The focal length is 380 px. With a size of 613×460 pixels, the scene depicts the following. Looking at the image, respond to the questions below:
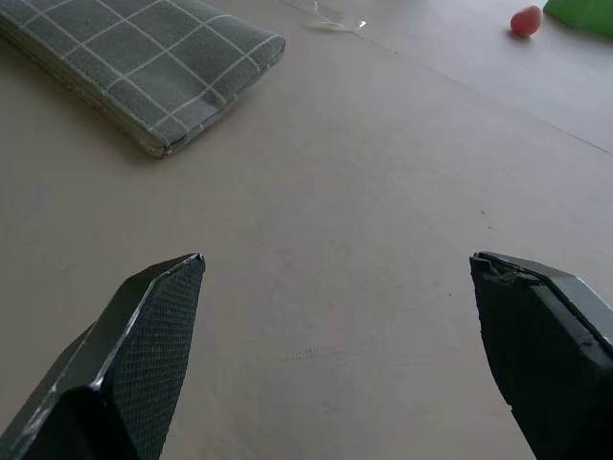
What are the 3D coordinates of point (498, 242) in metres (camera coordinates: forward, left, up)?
(0.226, -0.118, -0.008)

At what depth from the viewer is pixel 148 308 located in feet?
0.228

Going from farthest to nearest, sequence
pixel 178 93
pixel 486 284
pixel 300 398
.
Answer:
1. pixel 178 93
2. pixel 300 398
3. pixel 486 284

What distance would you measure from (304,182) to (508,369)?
16.6cm

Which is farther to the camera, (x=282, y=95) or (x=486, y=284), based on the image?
(x=282, y=95)

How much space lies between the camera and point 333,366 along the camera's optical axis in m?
0.166

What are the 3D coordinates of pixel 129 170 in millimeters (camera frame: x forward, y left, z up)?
(214, 98, 34)

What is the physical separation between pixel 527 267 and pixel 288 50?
30.3 cm

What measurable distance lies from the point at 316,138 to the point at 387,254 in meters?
0.099

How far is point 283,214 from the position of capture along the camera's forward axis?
212 mm

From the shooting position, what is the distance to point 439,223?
22.8 cm

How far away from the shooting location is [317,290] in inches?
7.36

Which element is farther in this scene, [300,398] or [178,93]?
[178,93]

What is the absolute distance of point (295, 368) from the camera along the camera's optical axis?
0.162 metres

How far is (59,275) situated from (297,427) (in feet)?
0.406

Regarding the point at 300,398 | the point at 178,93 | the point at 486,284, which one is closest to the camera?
the point at 486,284

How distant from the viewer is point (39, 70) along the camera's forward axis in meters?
0.251

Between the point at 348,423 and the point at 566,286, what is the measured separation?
0.362ft

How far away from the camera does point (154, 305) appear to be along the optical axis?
0.236 ft

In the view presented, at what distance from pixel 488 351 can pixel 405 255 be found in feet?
0.402

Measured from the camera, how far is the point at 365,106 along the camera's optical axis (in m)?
0.292

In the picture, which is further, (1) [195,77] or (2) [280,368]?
(1) [195,77]

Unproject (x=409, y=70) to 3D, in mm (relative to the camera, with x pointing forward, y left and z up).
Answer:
(347, -99, 147)
